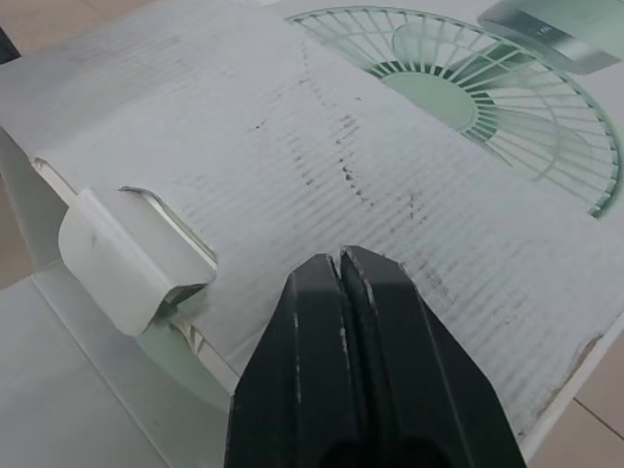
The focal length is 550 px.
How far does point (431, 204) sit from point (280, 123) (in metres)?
0.042

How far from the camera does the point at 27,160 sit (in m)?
0.135

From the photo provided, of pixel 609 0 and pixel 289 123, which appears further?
pixel 609 0

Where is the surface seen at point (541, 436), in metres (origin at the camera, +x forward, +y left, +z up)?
(0.096, -0.040, -0.035)

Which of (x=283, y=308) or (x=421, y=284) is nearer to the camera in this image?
(x=283, y=308)

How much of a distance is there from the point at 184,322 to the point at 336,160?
53mm

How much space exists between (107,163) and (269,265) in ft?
0.148

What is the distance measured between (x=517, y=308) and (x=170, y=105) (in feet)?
0.306

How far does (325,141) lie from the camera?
0.433 ft

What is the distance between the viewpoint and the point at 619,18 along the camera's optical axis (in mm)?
214

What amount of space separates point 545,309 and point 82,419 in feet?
0.450

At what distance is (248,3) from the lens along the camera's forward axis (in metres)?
0.170

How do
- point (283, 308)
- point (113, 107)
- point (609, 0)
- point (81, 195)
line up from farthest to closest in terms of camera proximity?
point (609, 0), point (113, 107), point (81, 195), point (283, 308)

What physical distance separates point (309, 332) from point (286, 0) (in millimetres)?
149

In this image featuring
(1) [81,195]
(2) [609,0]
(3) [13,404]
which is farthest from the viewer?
(2) [609,0]

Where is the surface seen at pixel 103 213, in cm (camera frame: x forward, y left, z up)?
(10.4, 4.0, 0.4)

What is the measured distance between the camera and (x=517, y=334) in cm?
10.3

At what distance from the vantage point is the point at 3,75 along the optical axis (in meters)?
0.136

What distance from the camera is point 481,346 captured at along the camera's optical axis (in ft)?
0.332

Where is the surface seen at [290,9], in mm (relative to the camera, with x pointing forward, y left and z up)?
(183, 7, 77)

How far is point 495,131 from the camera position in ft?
0.500

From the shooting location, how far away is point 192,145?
5.00 inches

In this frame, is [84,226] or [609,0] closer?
[84,226]
